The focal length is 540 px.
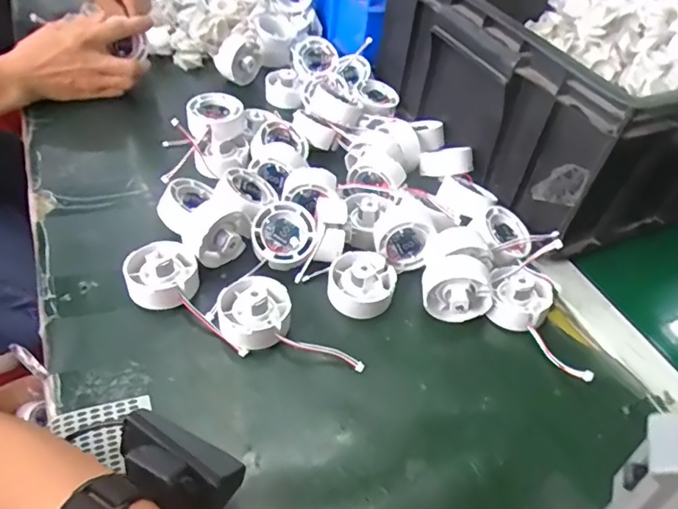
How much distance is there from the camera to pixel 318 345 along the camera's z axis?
1.333 ft

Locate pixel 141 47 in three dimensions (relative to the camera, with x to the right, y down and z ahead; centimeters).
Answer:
(-24.1, -25.3, 66.1)

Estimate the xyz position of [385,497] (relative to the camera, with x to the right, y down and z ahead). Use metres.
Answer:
(0.029, 0.151, 0.335)

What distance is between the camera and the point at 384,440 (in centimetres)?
36.5

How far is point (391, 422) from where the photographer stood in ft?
1.235

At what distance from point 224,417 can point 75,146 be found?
0.388 metres

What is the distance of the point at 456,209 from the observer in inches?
20.22

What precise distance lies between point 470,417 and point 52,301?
1.075 feet

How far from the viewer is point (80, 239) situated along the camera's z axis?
0.471m

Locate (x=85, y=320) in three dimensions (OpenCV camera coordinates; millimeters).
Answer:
(-194, 50, 414)

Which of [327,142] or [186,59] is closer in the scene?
[327,142]

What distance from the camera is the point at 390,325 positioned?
0.450 meters

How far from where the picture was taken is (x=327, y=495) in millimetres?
332

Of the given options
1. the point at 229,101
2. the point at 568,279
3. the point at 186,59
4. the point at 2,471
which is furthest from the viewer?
the point at 186,59

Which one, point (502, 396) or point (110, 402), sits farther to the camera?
point (502, 396)

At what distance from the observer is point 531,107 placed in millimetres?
493

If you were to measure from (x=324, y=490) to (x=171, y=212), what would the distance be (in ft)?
0.851

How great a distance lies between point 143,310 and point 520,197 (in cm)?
35.2

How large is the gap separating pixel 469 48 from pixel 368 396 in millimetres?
340

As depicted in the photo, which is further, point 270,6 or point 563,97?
point 270,6

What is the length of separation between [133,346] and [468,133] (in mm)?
412

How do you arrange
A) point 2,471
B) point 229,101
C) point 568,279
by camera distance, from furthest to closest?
point 229,101
point 568,279
point 2,471

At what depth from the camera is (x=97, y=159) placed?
0.588 m
